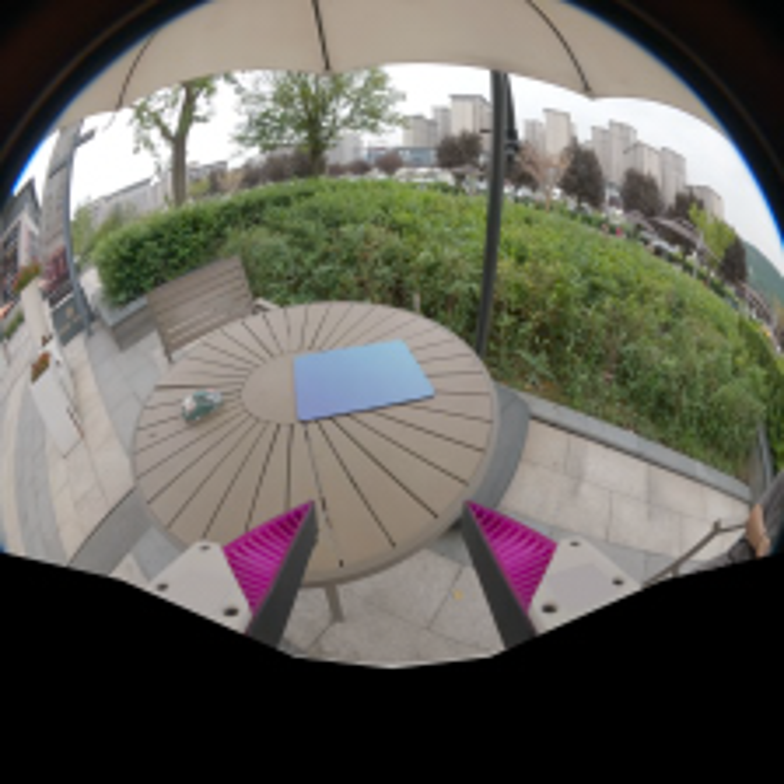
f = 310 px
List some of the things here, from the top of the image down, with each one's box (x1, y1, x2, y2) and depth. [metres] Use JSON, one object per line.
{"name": "brown wooden chair", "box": [147, 259, 276, 360], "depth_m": 1.107}
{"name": "blue rectangular mat", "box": [294, 340, 434, 420], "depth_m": 0.629}
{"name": "small crumpled packet", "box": [182, 388, 224, 424], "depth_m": 0.527}

